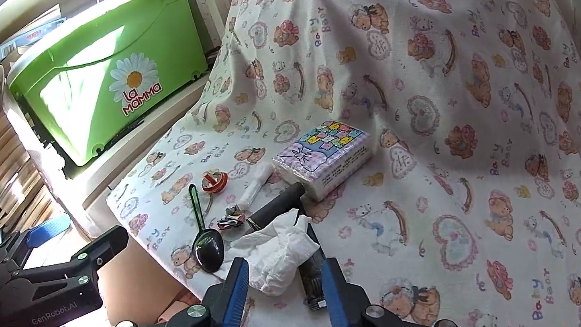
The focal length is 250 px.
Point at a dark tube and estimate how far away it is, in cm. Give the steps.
Position in the image: (281, 203)
Opposite edges: (252, 228), (304, 188)
Span in pixels = sqrt((304 - 252)^2 + (228 - 188)^2) = 66 px
True span: about 4.9 cm
Distance from the camera = focal length * true span / span in pixels = 250 * 4.9 / 66 = 18.6 cm
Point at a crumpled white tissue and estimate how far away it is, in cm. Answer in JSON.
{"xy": [281, 256], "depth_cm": 14.3}
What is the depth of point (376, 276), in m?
0.141
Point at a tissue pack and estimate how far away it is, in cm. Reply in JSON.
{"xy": [325, 159], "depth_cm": 18.2}
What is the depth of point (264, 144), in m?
0.273
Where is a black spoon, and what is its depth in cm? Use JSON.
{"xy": [204, 236], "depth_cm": 19.0}
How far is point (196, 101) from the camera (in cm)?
47.6
